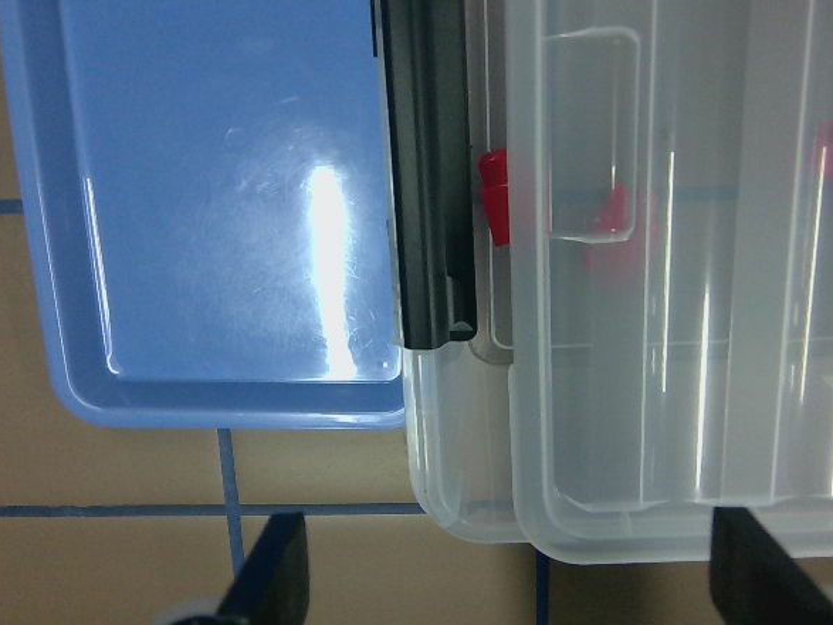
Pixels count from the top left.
the black bar at 429,156 vertical displacement from gripper boresight, wrist camera (inches; count down as positive):
-3.8
required lateral move for the black bar at 429,156:
left
